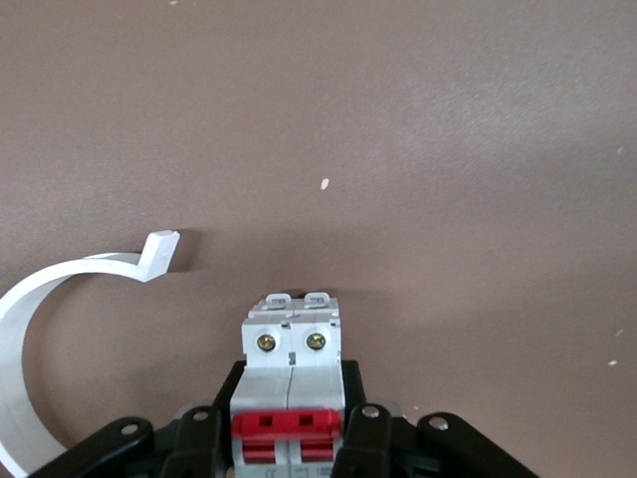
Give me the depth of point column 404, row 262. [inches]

Estimated at 6.9 inches.

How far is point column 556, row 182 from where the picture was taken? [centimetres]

Roughly 16.8 centimetres from the viewpoint.

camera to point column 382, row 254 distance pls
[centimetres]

17.5 centimetres, roughly.

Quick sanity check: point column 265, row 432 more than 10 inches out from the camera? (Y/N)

N.

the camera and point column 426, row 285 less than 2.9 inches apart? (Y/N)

N.

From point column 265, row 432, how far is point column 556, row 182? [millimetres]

About 156 millimetres apart.

